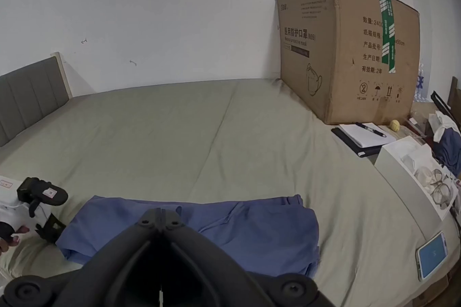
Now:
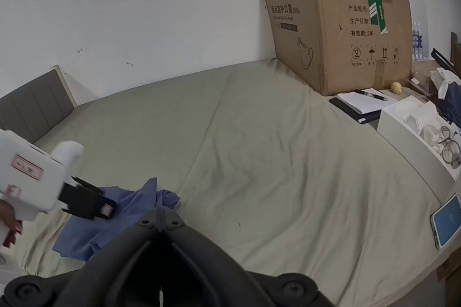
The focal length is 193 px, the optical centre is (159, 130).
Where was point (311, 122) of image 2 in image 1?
[314, 149]
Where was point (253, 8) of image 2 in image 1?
[266, 27]
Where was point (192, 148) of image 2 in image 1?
[196, 161]
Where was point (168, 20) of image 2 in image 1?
[180, 25]
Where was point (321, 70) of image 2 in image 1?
[328, 99]
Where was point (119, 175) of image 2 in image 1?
[117, 180]
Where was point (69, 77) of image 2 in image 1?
[68, 66]
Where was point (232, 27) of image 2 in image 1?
[242, 42]
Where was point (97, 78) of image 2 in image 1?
[97, 72]
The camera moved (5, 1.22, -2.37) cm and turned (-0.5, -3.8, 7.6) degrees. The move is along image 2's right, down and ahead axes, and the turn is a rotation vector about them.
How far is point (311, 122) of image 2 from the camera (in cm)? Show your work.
Same point in image 1: (314, 149)
Lens distortion: too large to triangulate
Estimated depth ≈ 41.9 cm
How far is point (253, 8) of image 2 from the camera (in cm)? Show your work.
Same point in image 1: (266, 27)
Lens distortion: too large to triangulate
Estimated depth ≈ 89.7 cm
